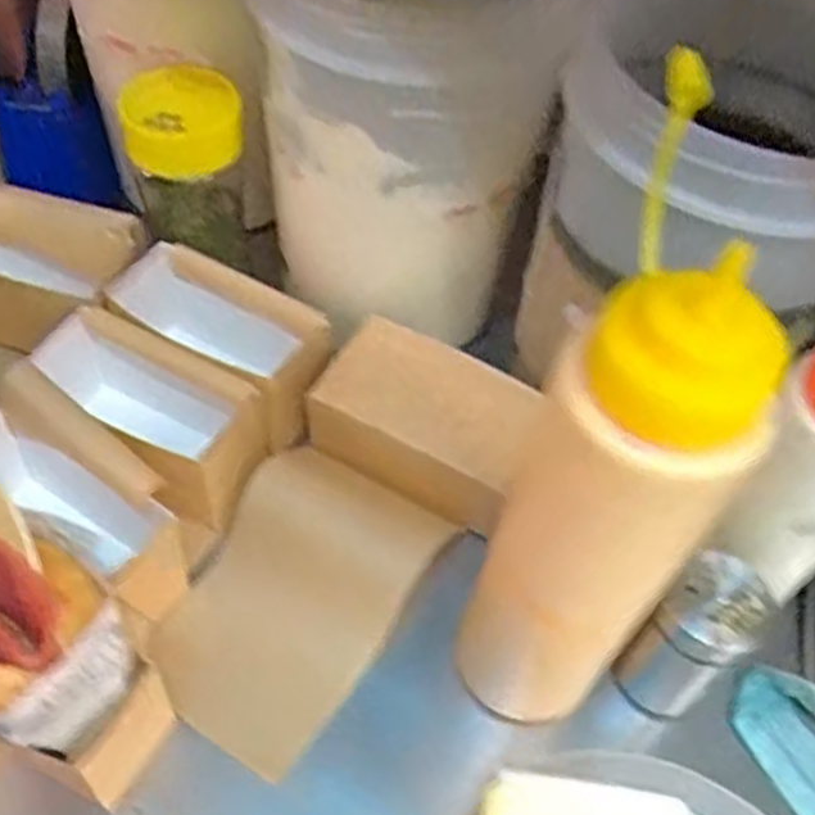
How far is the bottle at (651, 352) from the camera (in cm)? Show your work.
Endpoints: (707, 69), (472, 693)
True size ~ 26.2 cm
Size in the image = sqrt((707 - 472)**2 + (693 - 69)**2) = 667 px
Focal length ~ 930 px
Depth = focal length * true size / size in the image = 930 * 26.2 / 667 = 36.5 cm
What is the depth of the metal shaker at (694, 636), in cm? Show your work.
Endpoints: (749, 567), (640, 711)
True size ~ 8.5 cm
Size in the image = sqrt((749 - 640)**2 + (711 - 567)**2) = 181 px
Depth = focal length * true size / size in the image = 930 * 8.5 / 181 = 43.7 cm
